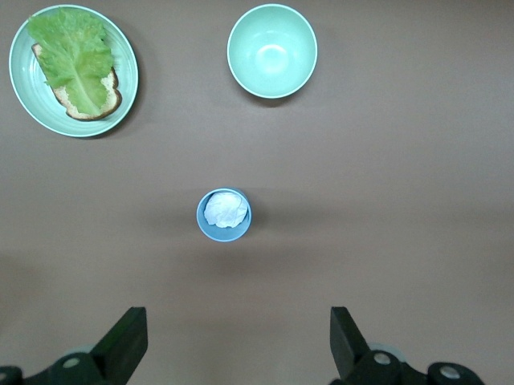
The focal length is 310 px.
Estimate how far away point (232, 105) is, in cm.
52.6
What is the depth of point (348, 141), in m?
0.539
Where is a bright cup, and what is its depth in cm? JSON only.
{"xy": [227, 234], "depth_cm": 50.5}
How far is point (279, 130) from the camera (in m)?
0.534
